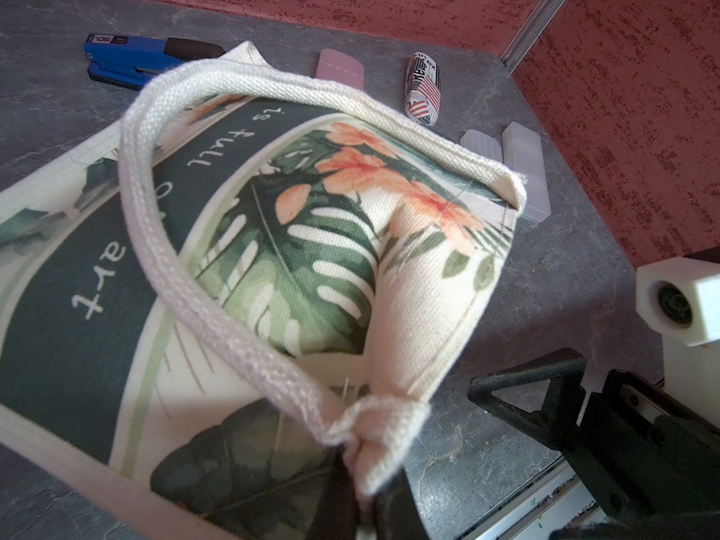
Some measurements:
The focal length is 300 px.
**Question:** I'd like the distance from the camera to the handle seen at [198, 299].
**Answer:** approximately 9.7cm

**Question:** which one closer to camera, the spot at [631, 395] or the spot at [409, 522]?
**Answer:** the spot at [409, 522]

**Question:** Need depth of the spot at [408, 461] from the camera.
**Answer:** approximately 30.0cm

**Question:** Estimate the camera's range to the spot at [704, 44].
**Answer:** approximately 48.8cm

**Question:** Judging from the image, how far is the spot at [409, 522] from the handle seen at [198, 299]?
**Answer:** approximately 8.1cm

